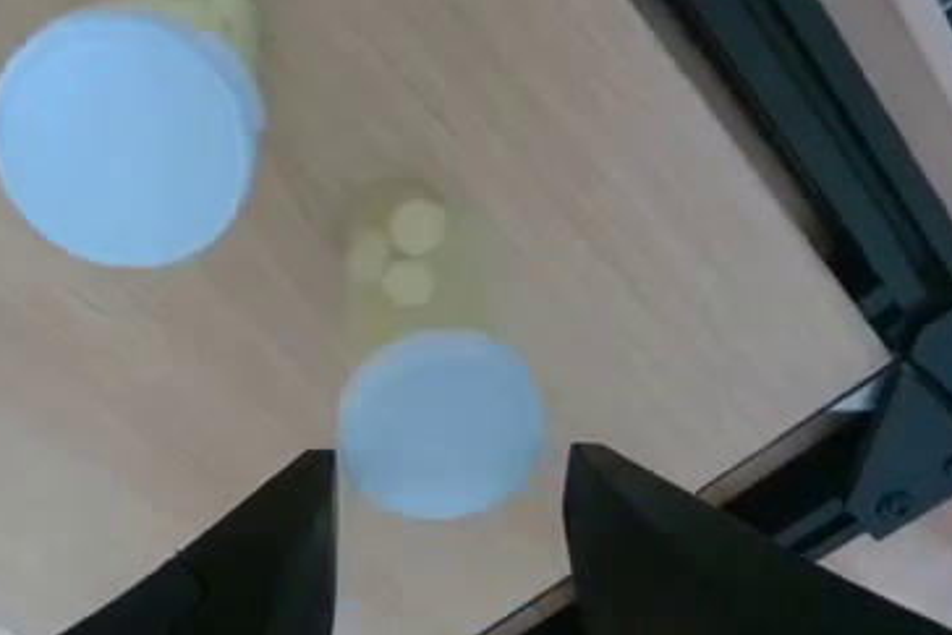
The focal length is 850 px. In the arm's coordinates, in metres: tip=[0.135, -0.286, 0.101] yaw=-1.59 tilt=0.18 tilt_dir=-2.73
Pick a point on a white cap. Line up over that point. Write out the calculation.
White cap: at (126, 103)
Where the gripper would land: (450, 484)
Gap right in the image ≈ -0.033 m
Gap up in the image ≈ 0.050 m
Image right, in the arm's axes = (cos(yaw), sin(yaw)) = (cos(-1.59), sin(-1.59)) = (-0.019, -1.000)
Image up, in the arm's axes = (-sin(yaw), cos(yaw)) = (1.000, -0.019)
Move = gap right · image right + gap up · image up = -0.033 · (-0.019, -1.000) + 0.050 · (1.000, -0.019) = (0.051, 0.032) m
Goal = tip + move = (0.135, -0.286) + (0.051, 0.032) = (0.186, -0.254) m
Distance to move = √(0.051² + 0.032²) = 0.060 m
Lined up already (within 0.02 m)? 0.060 ≥ 0.02, so no
